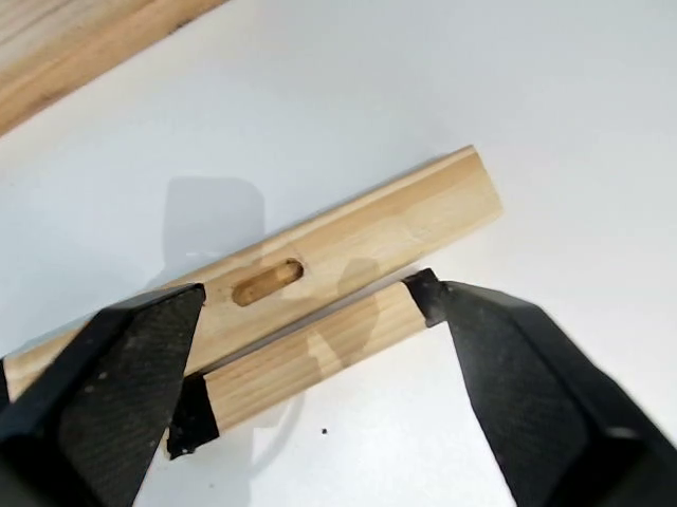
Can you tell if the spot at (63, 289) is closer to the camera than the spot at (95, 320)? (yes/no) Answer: No
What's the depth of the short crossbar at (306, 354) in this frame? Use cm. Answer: 12.6 centimetres
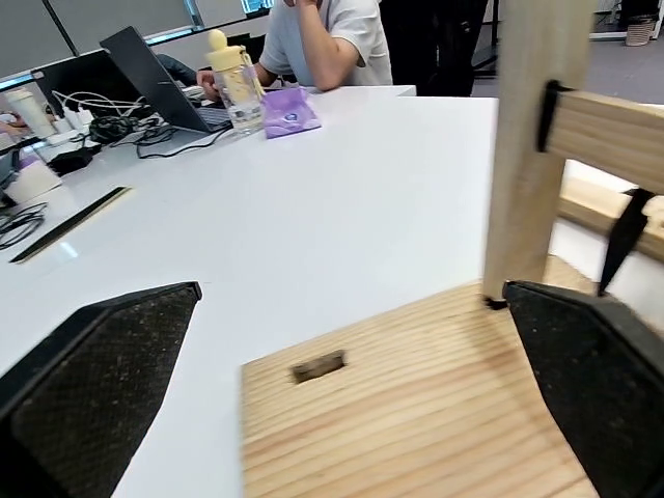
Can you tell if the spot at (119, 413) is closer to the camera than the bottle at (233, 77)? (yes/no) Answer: Yes
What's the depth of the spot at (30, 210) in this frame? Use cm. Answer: 61.8 centimetres
